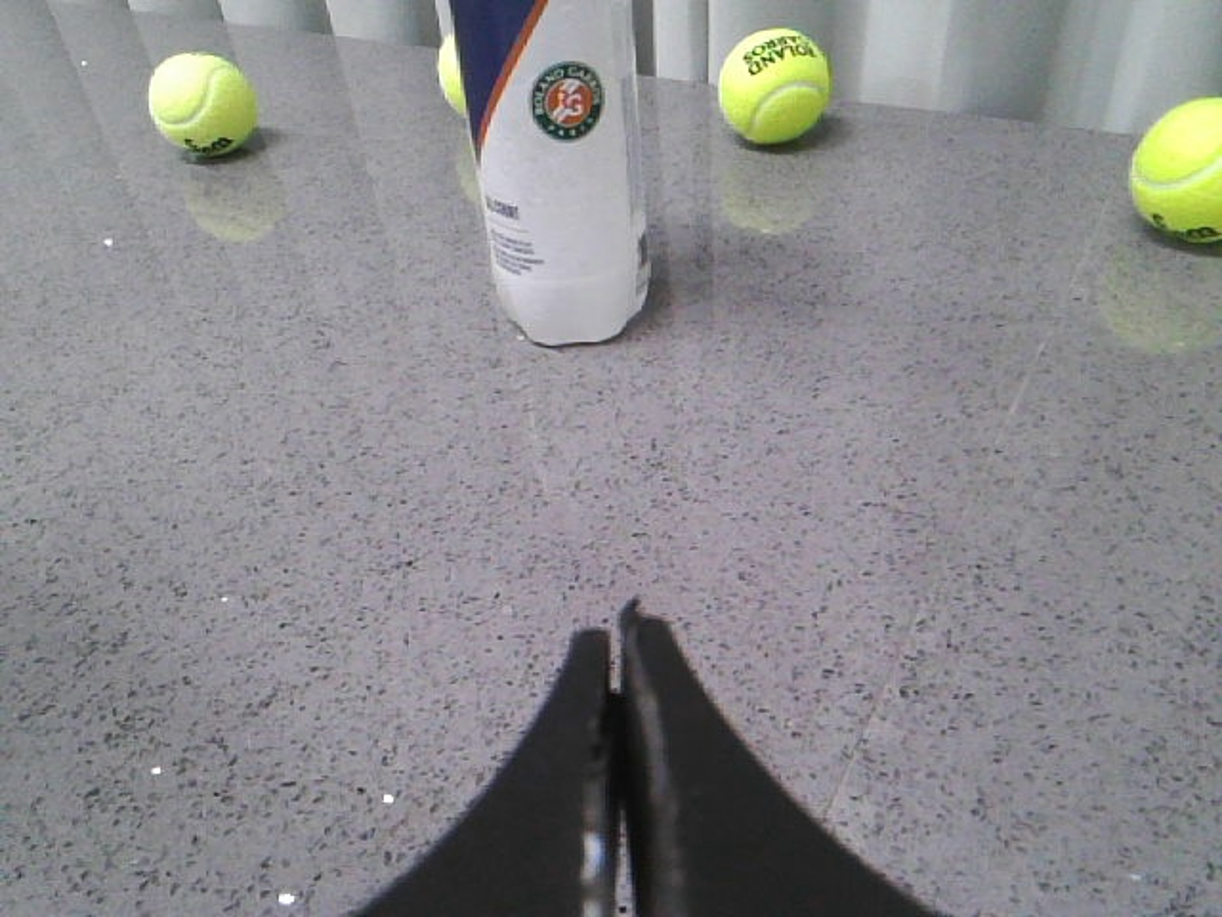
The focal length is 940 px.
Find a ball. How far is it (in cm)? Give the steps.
Pixel: (774, 81)
Opposite edges: (718, 86), (831, 86)
Apparent size = 831 − 718 = 113 px
Actual size ≈ 6.8 cm
Distance = focal length × actual size / apparent size = 940 × 6.8 / 113 = 56.6 cm
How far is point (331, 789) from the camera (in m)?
0.270
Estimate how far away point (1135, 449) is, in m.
0.354
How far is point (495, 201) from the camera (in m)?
0.399
